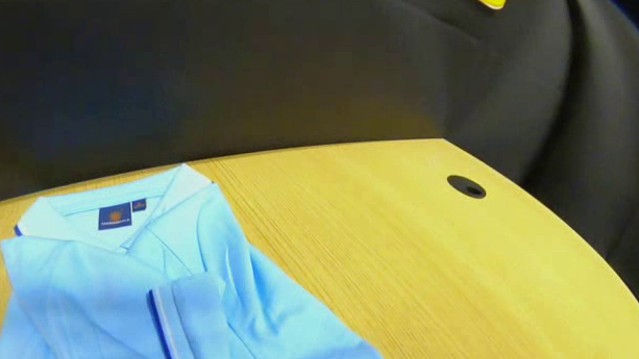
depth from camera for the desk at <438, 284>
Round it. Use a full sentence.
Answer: The camera sees the desk at <438, 284> at a depth of 21 cm.
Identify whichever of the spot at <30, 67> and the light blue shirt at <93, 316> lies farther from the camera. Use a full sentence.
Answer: For the spot at <30, 67> versus the light blue shirt at <93, 316>, the deeper object is the spot at <30, 67>.
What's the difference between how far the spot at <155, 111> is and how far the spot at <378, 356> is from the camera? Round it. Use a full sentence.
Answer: From the camera, the spot at <155, 111> is more distant than the spot at <378, 356> by 9 cm.
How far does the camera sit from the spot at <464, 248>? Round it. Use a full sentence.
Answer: The spot at <464, 248> is at a depth of 25 cm.
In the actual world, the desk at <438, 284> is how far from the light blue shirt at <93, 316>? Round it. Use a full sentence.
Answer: The 3D distance between the desk at <438, 284> and the light blue shirt at <93, 316> comes to 22 cm.
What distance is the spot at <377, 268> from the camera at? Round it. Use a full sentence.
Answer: The distance between the lens and the spot at <377, 268> is 21 cm.
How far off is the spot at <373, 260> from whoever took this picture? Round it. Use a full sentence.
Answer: The distance between the lens and the spot at <373, 260> is 22 cm.
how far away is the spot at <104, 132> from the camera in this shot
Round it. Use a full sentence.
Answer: In camera coordinates, the spot at <104, 132> has a depth of 23 cm.
